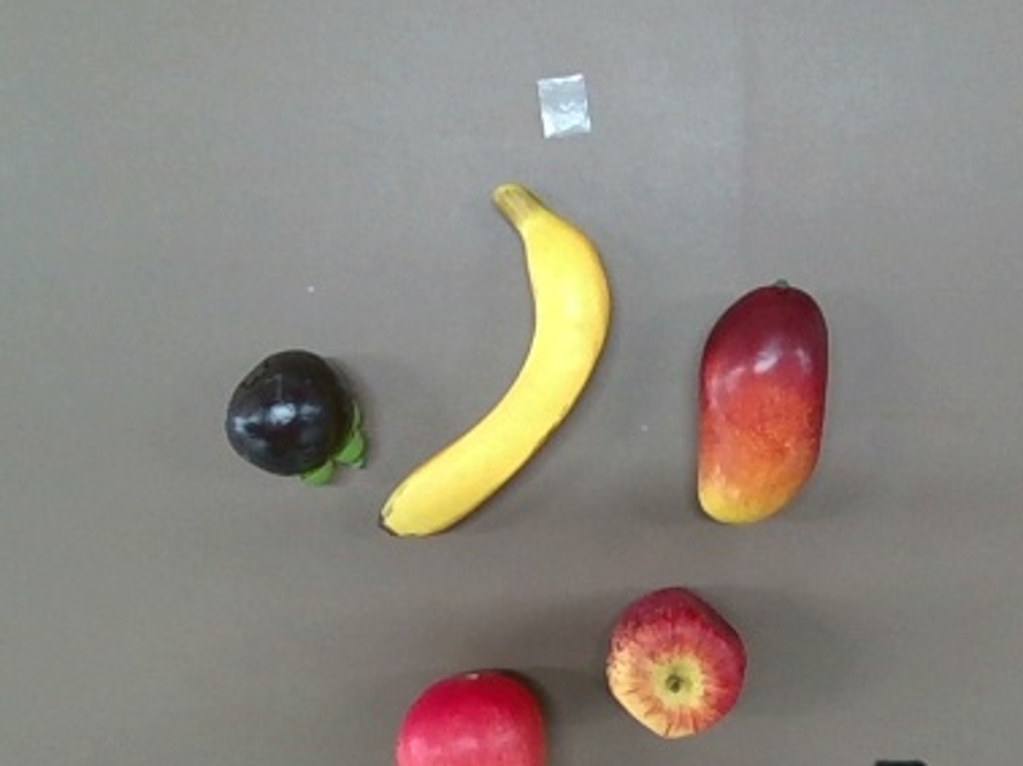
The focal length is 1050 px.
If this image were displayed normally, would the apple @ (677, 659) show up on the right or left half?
right
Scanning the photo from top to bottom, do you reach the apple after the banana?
yes
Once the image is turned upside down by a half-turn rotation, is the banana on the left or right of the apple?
right
